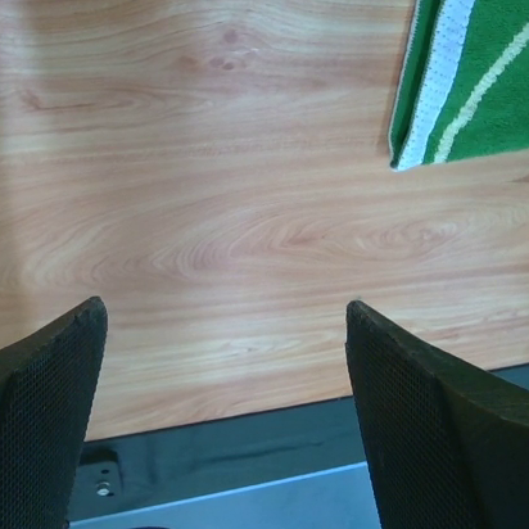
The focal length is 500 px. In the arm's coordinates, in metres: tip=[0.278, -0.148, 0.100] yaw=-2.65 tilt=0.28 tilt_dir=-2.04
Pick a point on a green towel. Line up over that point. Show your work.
Green towel: at (518, 58)
Spot straight below the gripper: (177, 156)
Offset right in the image ≈ 0.147 m
Offset up in the image ≈ 0.035 m
Image right, in the arm's axes = (cos(yaw), sin(yaw)) = (cos(-2.65), sin(-2.65)) = (-0.882, -0.472)
Image up, in the arm's axes = (-sin(yaw), cos(yaw)) = (0.472, -0.882)
Move = offset right * image right + offset up * image up = 0.147 * (-0.882, -0.472) + 0.035 * (0.472, -0.882) = (-0.113, -0.100) m
Target = tip + move = (0.278, -0.148) + (-0.113, -0.100) = (0.165, -0.248) m
Distance to move = sqrt((-0.113)^2 + (-0.100)^2) = 0.151 m
Lined up already (within 0.02 m)? 0.151 >= 0.02, so no
